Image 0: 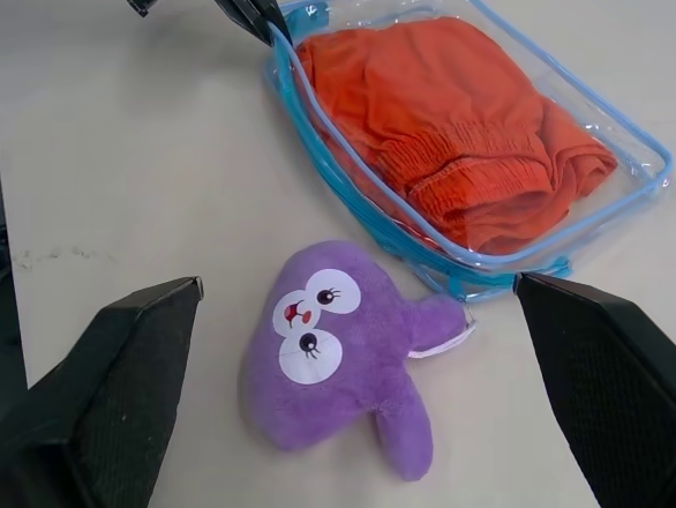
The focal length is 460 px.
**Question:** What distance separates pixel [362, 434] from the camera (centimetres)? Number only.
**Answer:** 21.5

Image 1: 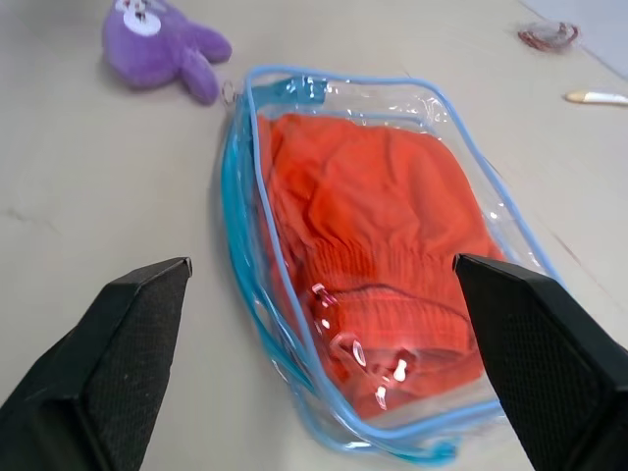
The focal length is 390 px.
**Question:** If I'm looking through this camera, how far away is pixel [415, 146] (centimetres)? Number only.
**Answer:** 29.1

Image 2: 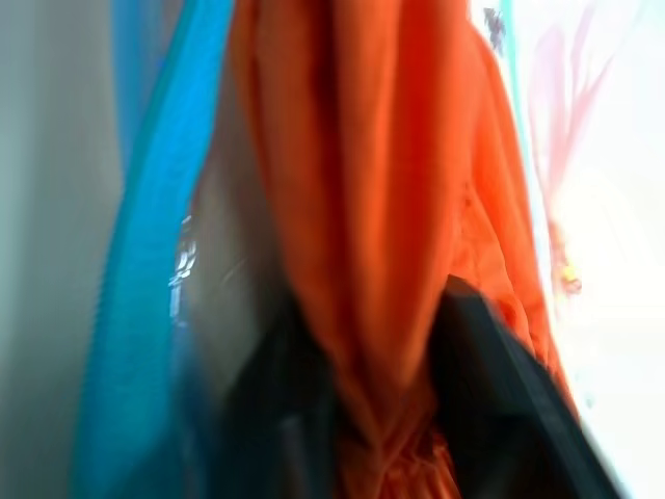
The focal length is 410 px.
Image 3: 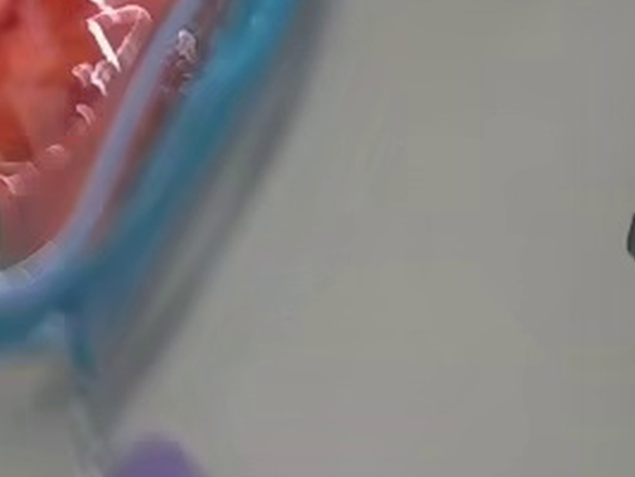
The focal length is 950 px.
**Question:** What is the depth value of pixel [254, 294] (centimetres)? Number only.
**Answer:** 24.3

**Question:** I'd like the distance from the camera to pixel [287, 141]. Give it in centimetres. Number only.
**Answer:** 25.8

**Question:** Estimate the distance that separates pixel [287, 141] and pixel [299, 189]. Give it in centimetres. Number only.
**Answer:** 1.4

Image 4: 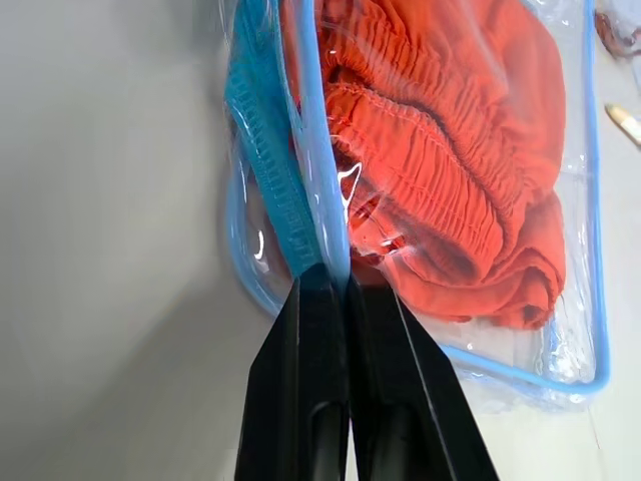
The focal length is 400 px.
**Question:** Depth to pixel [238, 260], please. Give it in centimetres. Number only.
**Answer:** 11.6

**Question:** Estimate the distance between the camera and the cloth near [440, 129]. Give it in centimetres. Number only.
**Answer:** 12.2

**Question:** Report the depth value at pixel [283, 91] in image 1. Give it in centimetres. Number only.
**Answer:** 30.8

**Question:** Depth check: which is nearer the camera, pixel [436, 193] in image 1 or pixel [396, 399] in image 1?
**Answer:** pixel [396, 399] in image 1

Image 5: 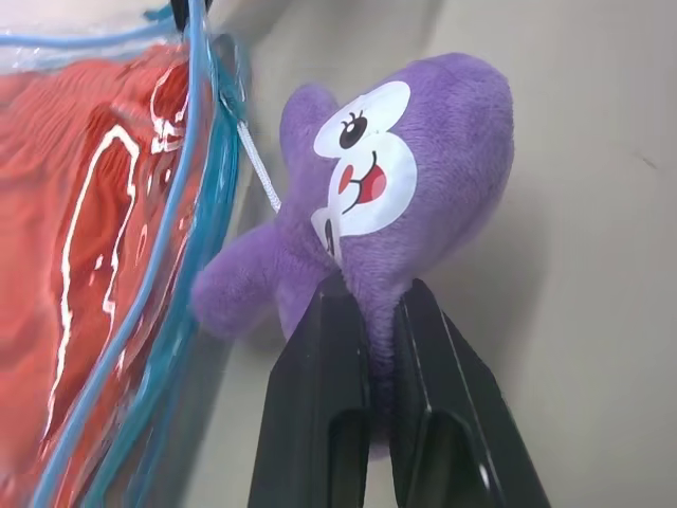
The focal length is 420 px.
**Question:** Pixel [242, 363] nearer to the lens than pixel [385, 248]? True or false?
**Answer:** false

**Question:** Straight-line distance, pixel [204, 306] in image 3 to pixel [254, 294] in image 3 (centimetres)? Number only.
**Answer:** 1.3

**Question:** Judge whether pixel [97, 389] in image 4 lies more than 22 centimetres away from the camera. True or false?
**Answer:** false

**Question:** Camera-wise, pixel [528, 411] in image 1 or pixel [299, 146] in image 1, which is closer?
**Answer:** pixel [528, 411] in image 1

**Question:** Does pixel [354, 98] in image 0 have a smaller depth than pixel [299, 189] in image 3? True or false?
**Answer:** false

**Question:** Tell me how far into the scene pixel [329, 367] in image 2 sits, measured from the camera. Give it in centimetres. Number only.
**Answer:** 6.1

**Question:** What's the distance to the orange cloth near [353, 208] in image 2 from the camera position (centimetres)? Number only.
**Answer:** 6.3

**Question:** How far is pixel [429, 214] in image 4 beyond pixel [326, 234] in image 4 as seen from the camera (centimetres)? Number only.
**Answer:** 3.3

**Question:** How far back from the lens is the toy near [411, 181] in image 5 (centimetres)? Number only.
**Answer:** 8.1

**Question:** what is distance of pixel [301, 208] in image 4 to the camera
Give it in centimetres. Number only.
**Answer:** 9.9

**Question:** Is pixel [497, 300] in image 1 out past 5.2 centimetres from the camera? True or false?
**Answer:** true

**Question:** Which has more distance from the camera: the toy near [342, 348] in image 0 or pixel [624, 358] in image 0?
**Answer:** toy near [342, 348] in image 0

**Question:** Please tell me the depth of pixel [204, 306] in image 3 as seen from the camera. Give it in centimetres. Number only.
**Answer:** 24.2

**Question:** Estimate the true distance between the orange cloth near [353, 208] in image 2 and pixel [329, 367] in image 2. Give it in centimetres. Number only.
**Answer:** 2.4

